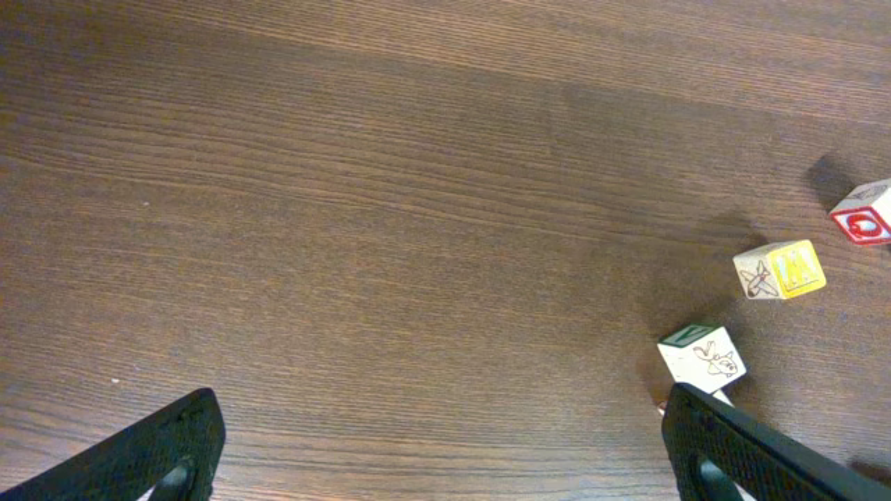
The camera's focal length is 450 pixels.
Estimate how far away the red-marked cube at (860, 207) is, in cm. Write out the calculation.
Physical size ≈ 3.9 cm
Edge pixels: (860, 185), (860, 244)
Apparent size = 244 − 185 = 59 px
Depth = focal length × physical size ÷ apparent size = 450 × 3.9 ÷ 59 = 29.7 cm
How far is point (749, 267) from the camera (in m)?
0.291
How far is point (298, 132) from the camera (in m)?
0.293
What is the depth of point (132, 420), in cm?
26.8
